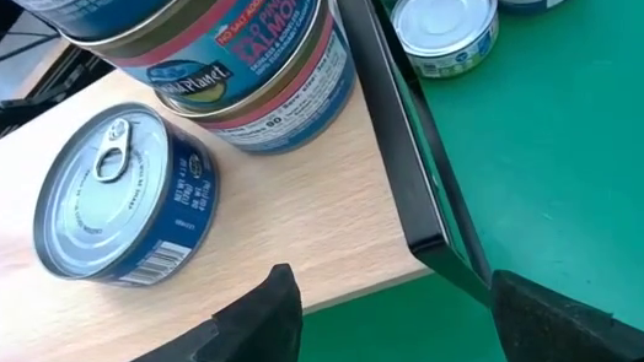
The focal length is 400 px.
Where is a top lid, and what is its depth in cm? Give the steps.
Position in the image: (103, 185)
Edges: (55, 273), (149, 108)
Apparent size = sqrt((149 - 55)^2 + (273 - 108)^2) = 190 px
Real size: about 8.4 cm
Depth = focal length * real size / apparent size = 400 * 8.4 / 190 = 17.7 cm
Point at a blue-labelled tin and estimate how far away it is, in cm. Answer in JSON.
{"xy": [90, 16], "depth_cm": 10.5}
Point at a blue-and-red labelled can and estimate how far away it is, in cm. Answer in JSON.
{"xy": [270, 124], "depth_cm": 16.0}
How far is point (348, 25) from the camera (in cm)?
15.2
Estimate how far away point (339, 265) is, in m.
0.157
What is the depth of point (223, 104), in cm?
14.4
